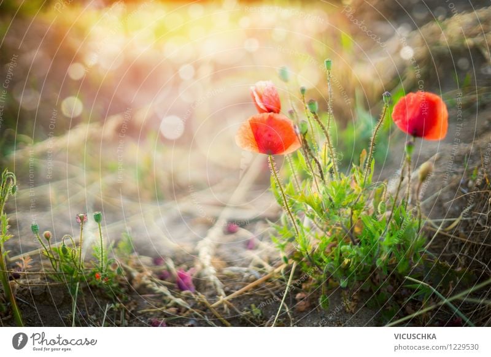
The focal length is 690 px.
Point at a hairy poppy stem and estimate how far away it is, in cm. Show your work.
Pixel: (282, 193)
Edge pixels: (268, 155), (299, 238)
Span in the image = sqrt((299 - 268)^2 + (238 - 155)^2) = 89 px
Actual span: about 9.6 cm
Distance from the camera = focal length * actual span / span in the image = 690 * 9.6 / 89 = 74.4 cm
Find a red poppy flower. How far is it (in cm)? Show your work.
Pixel: (268, 135)
Edge pixels: (237, 132), (297, 137)
Span in the image = sqrt((297 - 237)^2 + (137 - 132)^2) = 60 px
Actual span: about 6.5 cm
Distance from the camera = focal length * actual span / span in the image = 690 * 6.5 / 60 = 74.8 cm
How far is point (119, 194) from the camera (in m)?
0.895
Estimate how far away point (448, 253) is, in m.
0.781
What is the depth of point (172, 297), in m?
0.805
